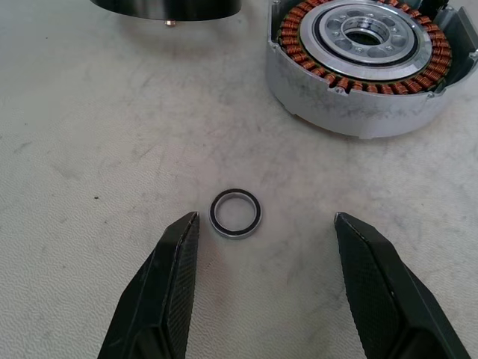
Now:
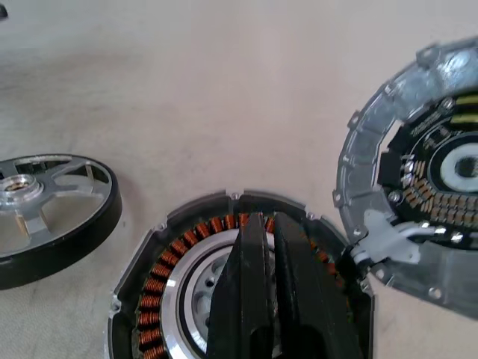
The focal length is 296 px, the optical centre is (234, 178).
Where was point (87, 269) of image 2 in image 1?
[214, 44]
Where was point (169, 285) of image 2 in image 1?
[303, 23]
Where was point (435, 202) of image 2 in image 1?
out of view
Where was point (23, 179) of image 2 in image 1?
out of view
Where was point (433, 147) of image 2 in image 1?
out of view
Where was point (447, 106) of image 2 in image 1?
out of view
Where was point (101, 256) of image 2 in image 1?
[224, 37]
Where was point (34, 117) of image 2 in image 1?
out of view
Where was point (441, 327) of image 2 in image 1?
out of view
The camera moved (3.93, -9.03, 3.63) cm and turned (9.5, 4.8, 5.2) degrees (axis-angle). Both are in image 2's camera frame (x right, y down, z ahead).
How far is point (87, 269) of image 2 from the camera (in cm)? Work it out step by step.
Same point in image 1: (214, 44)
Lens distortion: small
Corrected for the turn = (214, 44) rotated by (-9.5, -4.8, -5.2) degrees = (181, 102)
Shift in y = 102 - 269 = -167 px
Pixels from centre = 102 - 178 = -76 px
Depth = (focal length * move down - pixels from centre * move ahead) / shift = (296 * (-9.03) - (-76) * 3.63) / (-167) = (-2672.88 - (-275.88)) / (-167) = -2397 / (-167) = 14.4 cm
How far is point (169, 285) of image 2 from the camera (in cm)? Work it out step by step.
Same point in image 1: (303, 23)
Lens distortion: small
Corrected for the turn = (303, 23) rotated by (-9.5, -4.8, -5.2) degrees = (263, 79)
Shift in y = 79 - 285 = -206 px
Pixels from centre = 79 - 178 = -99 px
Depth = (focal length * move down - pixels from centre * move ahead) / shift = (296 * (-9.03) - (-99) * 3.63) / (-206) = (-2672.88 - (-359.37)) / (-206) = -2313.51 / (-206) = 11.2 cm
